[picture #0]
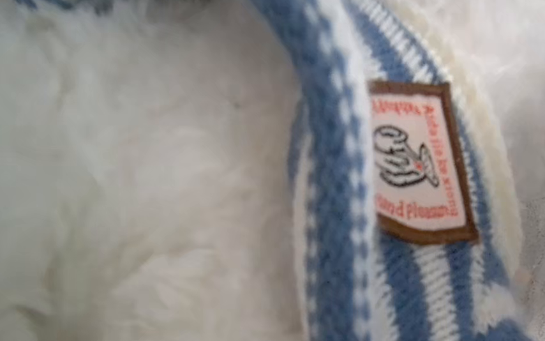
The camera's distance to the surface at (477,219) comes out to 9cm.
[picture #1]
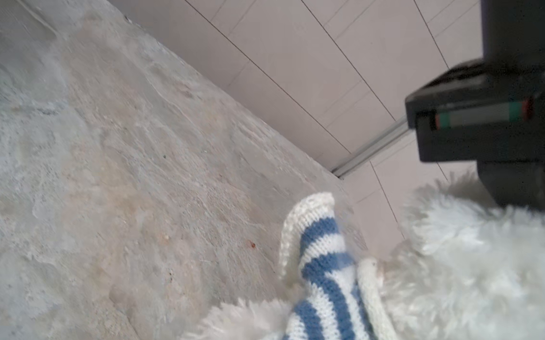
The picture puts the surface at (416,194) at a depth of 15cm.
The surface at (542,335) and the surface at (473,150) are 7cm apart.
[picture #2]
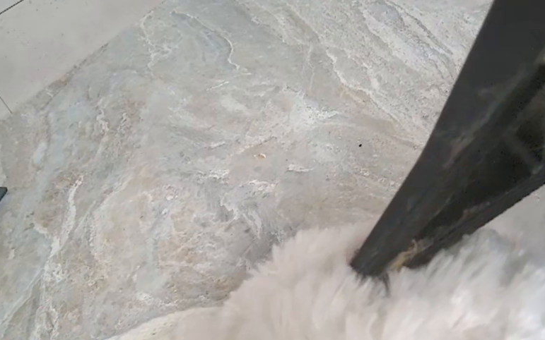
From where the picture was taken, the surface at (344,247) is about 12cm away.
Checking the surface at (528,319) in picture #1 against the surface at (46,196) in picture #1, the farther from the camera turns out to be the surface at (46,196) in picture #1.
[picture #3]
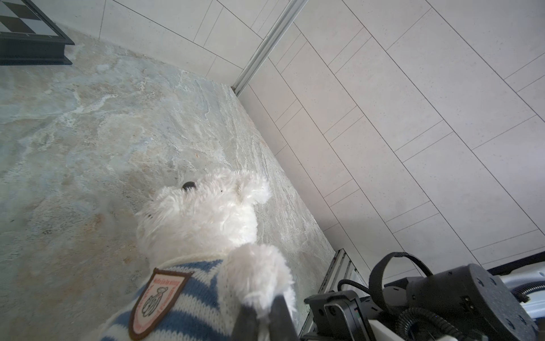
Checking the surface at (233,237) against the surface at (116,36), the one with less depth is the surface at (233,237).
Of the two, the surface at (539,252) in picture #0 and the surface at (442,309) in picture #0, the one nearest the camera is the surface at (442,309) in picture #0.
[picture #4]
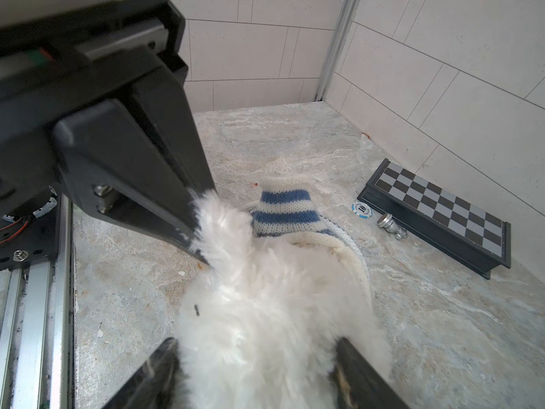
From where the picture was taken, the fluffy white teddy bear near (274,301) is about 8cm away.
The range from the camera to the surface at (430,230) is 45cm.
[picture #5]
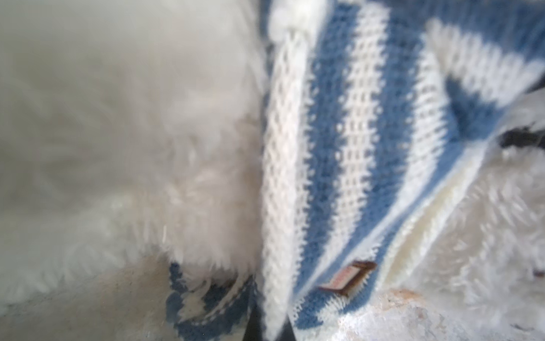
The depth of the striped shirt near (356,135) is 6cm.
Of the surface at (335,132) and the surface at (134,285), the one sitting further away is the surface at (134,285).
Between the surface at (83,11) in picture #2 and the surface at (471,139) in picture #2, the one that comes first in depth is the surface at (471,139) in picture #2.
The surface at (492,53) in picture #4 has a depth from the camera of 49cm.
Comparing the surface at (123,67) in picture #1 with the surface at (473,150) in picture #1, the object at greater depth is the surface at (123,67) in picture #1.
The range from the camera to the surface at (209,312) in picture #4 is 8cm.
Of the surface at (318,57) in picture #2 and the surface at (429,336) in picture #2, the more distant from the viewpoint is the surface at (318,57) in picture #2.
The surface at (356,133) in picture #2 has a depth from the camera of 48cm.
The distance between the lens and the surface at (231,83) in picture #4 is 68cm.
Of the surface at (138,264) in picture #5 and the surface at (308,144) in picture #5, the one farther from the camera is the surface at (138,264) in picture #5.
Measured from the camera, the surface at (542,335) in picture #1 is 11cm away.
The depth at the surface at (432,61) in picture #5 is 6cm.
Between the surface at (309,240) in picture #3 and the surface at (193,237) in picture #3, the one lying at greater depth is the surface at (309,240) in picture #3.
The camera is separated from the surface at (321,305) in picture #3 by 19cm.
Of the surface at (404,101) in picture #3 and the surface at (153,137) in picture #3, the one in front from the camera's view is the surface at (153,137) in picture #3.
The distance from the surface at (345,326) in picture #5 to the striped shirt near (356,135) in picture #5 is 12cm.
